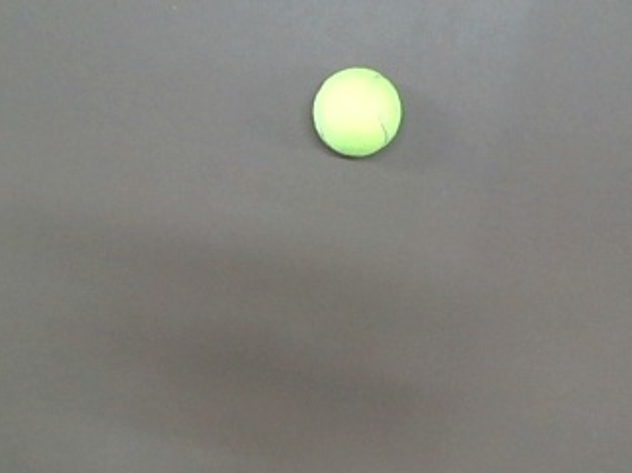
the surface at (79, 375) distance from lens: 66 cm
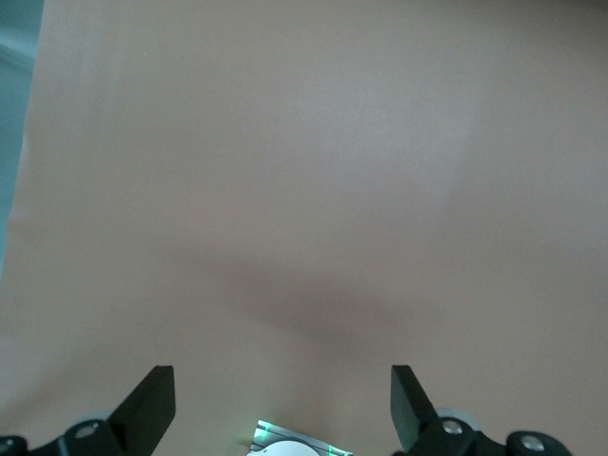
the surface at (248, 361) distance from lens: 71 cm
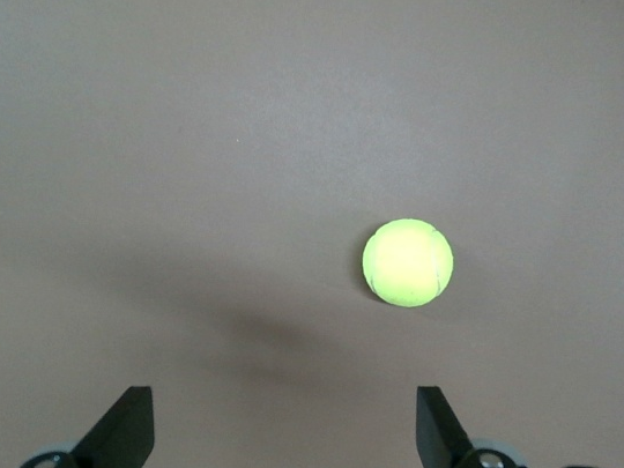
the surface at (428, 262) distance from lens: 32 cm
